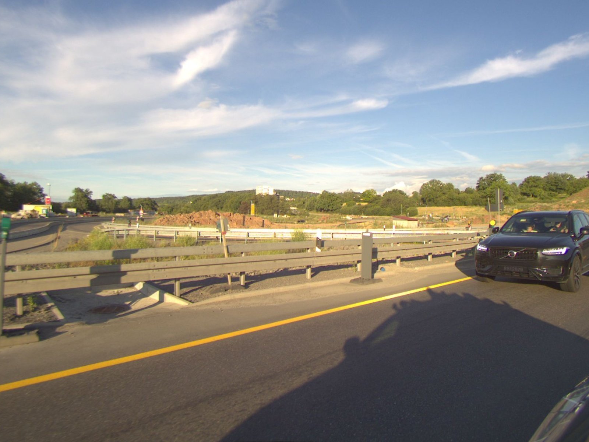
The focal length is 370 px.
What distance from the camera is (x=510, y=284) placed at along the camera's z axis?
851 cm

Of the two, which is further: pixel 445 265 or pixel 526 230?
pixel 445 265

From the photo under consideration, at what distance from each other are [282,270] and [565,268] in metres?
6.40

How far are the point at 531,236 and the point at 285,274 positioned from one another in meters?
5.68

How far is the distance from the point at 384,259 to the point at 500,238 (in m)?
4.61

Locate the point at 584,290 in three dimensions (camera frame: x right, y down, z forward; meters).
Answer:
(6.15, 1.41, 8.00)

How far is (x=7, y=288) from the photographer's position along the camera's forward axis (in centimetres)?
495

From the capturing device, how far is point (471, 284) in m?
8.65

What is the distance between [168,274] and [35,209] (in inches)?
3491

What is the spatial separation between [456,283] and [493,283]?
89 centimetres

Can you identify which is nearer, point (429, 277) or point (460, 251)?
point (429, 277)

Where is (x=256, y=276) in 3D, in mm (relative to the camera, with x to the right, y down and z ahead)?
(-976, 1360, 9366)

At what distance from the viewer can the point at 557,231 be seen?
8.61 meters

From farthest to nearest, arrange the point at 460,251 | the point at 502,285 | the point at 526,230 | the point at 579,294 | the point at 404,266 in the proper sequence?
the point at 460,251 > the point at 404,266 > the point at 526,230 > the point at 502,285 > the point at 579,294

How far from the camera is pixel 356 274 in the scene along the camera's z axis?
920 centimetres

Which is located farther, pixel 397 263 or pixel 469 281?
pixel 397 263

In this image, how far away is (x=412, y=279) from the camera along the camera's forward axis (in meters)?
9.24

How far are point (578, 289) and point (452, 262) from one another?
454cm

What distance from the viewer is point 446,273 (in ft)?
34.0

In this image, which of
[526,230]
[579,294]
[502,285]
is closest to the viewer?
[579,294]

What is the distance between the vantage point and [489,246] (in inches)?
346

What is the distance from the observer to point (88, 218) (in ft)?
226

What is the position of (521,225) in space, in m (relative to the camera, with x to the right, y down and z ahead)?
(6.23, 0.10, 10.31)
